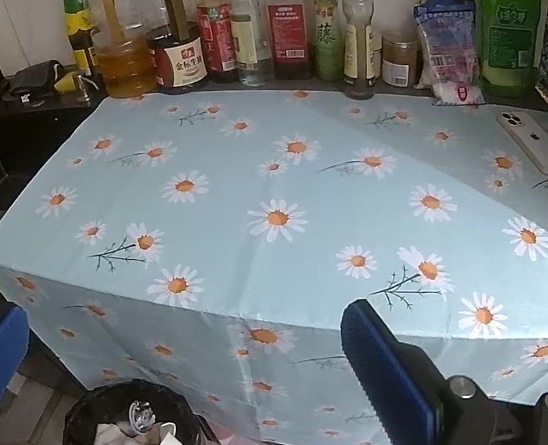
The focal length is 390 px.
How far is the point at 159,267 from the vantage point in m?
0.39

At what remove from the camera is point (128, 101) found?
66.5 centimetres

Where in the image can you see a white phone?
(533, 150)

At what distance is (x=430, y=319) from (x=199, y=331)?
0.23 metres

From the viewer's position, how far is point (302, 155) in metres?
0.51

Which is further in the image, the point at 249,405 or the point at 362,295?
the point at 249,405

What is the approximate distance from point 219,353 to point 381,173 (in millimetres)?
287

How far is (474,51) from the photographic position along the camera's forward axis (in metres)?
0.56

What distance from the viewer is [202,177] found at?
19.24 inches

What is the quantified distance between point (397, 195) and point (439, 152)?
0.385 ft

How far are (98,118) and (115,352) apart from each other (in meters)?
0.41

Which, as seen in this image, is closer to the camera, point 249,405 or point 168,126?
point 249,405

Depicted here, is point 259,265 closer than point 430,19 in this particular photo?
Yes

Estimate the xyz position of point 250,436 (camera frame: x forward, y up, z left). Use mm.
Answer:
(665, -408, 25)

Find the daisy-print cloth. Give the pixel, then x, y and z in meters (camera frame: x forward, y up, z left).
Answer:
(313,221), at (0.423, 0.000, -0.043)

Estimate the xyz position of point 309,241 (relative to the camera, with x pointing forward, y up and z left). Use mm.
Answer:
(403, -20, -37)

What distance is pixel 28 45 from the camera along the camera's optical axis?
72.2cm

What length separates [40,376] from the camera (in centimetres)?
109.8

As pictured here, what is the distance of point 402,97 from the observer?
1.981ft
